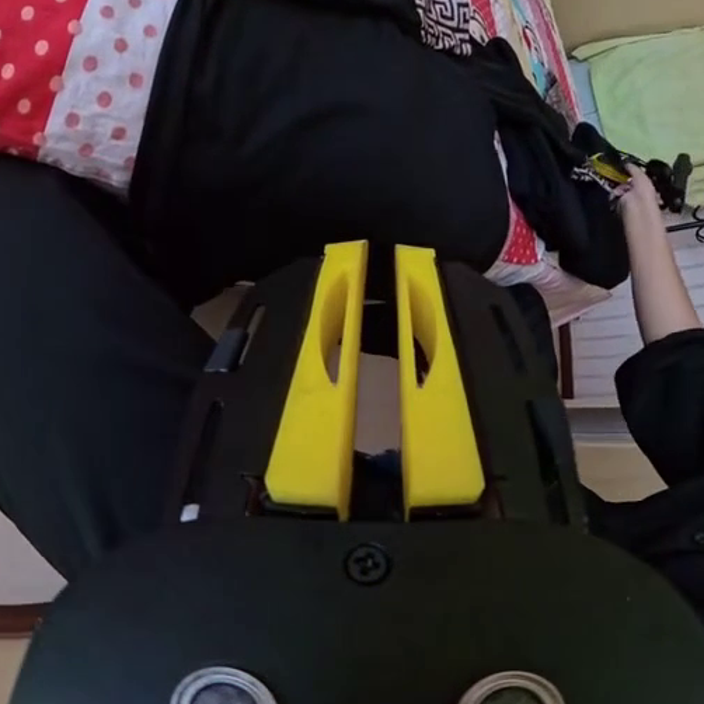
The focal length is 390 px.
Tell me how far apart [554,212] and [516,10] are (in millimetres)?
858

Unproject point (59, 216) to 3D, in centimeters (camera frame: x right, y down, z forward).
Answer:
(-18.9, -7.4, 20.3)

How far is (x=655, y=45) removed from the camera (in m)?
1.578

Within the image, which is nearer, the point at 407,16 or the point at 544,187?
the point at 407,16

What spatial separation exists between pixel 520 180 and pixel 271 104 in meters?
0.494

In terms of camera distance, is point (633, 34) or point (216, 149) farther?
point (633, 34)

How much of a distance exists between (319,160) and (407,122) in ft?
0.433

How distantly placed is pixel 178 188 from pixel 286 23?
0.564 ft

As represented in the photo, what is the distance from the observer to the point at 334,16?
0.962ft

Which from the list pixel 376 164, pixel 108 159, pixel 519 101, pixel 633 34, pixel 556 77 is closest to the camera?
pixel 108 159

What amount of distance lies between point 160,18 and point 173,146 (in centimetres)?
9.2

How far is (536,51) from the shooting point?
910mm

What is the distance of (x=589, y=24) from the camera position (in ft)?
5.435

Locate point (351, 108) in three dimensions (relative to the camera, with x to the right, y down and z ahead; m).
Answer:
(-0.004, -0.215, 0.308)

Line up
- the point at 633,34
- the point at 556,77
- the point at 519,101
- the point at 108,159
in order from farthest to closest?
the point at 633,34 → the point at 556,77 → the point at 519,101 → the point at 108,159

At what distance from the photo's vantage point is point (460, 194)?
0.453m

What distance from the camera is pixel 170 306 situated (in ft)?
0.868

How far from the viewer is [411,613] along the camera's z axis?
5.0 cm

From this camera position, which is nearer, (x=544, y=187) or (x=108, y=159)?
(x=108, y=159)

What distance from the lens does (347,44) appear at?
305 millimetres

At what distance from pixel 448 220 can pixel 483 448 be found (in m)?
0.430

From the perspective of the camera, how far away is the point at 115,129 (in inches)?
8.05

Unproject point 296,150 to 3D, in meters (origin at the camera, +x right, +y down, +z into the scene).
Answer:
(-0.047, -0.159, 0.287)
